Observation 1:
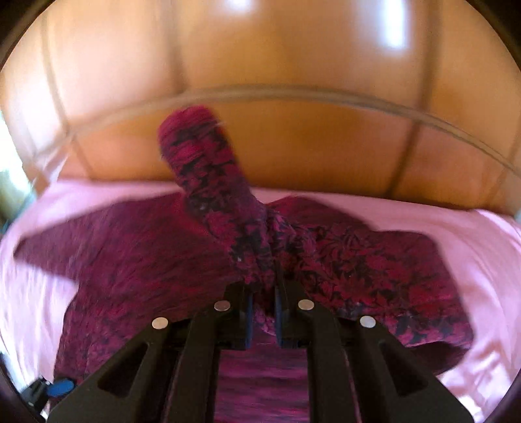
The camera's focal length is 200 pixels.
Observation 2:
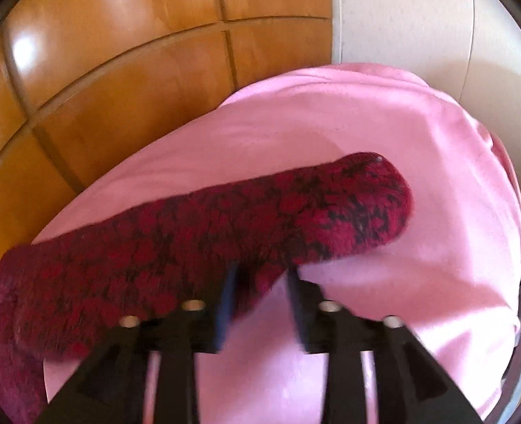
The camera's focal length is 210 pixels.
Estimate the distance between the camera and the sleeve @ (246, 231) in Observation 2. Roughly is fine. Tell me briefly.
Somewhere near 177 millimeters.
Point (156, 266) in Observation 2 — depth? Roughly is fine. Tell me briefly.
About 173 millimeters from the camera.
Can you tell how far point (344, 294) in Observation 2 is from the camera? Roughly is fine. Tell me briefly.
138 millimeters or so.
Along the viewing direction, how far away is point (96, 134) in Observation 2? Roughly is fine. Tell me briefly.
Maybe 270 millimeters.
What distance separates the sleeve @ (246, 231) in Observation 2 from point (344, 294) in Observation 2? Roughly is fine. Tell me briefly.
92 millimeters
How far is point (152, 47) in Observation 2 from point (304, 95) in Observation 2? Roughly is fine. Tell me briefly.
273 millimeters or so.
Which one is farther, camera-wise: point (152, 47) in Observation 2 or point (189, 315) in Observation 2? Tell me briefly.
Looks like point (152, 47) in Observation 2.
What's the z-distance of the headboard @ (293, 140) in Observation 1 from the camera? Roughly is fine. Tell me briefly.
Looks like 275 millimeters.
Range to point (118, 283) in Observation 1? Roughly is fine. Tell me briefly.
193 millimeters, roughly.
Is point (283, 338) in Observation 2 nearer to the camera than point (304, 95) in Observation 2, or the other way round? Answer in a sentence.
Point (283, 338) in Observation 2 is nearer.
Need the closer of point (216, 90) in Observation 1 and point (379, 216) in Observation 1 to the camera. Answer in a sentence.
Point (216, 90) in Observation 1 sits closer.
